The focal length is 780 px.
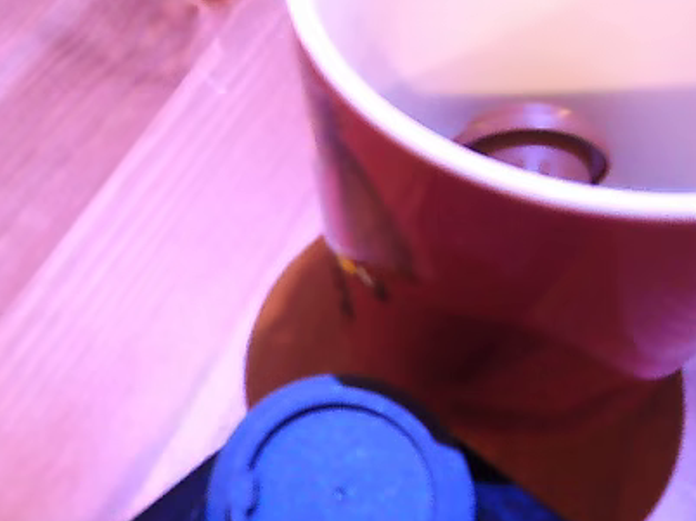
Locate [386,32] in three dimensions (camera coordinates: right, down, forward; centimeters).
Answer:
(0.6, -3.9, 13.5)

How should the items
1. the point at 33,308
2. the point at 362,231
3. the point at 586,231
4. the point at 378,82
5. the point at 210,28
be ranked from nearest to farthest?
1. the point at 586,231
2. the point at 362,231
3. the point at 378,82
4. the point at 33,308
5. the point at 210,28

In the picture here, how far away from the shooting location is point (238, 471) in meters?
0.09

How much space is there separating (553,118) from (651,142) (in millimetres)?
19

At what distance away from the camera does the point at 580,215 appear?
0.261 ft

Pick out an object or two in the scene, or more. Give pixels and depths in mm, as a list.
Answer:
- cup (561, 244): 85 mm
- coffee capsule (338, 509): 92 mm

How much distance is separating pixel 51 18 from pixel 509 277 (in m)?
0.17

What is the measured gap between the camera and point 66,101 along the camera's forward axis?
194 millimetres

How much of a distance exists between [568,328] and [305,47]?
0.05 meters

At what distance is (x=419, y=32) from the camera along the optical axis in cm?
14.1

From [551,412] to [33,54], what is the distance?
156mm

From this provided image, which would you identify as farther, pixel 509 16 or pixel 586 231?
pixel 509 16

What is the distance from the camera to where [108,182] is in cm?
18.0

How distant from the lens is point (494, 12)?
0.478 ft

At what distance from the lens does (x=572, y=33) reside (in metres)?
0.15

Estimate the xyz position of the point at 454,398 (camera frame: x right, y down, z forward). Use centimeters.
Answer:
(1.9, 2.5, 14.0)

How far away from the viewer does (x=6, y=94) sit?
0.20 metres

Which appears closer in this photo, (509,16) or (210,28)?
(509,16)
